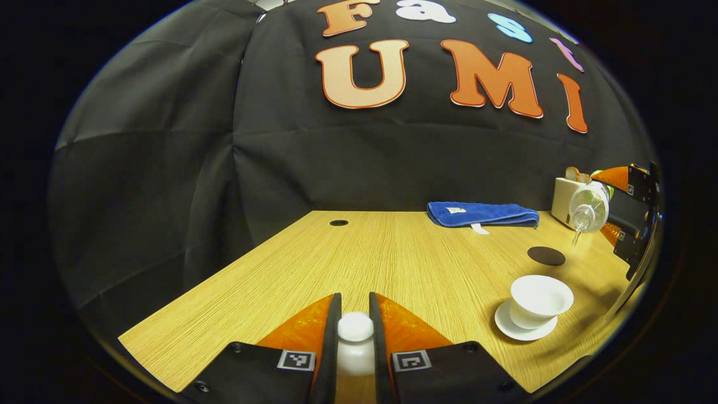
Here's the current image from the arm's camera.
Prompt: Estimate how far from the lens the teacup lid at column 355, row 327 is.
[a] 9.7 cm
[b] 6.4 cm
[c] 14.7 cm
Response: a

Prompt: Estimate how far from the lens the folded blue cloth at column 483, row 214 is.
[a] 104.1 cm
[b] 56.3 cm
[c] 192.2 cm
Response: b

Prompt: Estimate how far from the lens the counter at column 390, row 257 is.
[a] 157.0 cm
[b] 40.3 cm
[c] 79.6 cm
Response: b

Prompt: Estimate how far from the lens point column 489, row 149 is.
[a] 27.5 cm
[b] 57.9 cm
[c] 13.1 cm
Response: b

Prompt: Estimate how far from the lens point column 432, row 176 is.
[a] 7.1 cm
[b] 15.0 cm
[c] 31.7 cm
[d] 67.0 cm
Response: d

Prompt: Estimate how far from the lens point column 470, row 292 is.
[a] 87.1 cm
[b] 38.2 cm
[c] 57.7 cm
[d] 25.3 cm
Response: d

Prompt: What's the spatial distance between point column 304, row 116 and the folded blue cloth at column 483, row 214?
[a] 49.9 cm
[b] 71.2 cm
Response: b

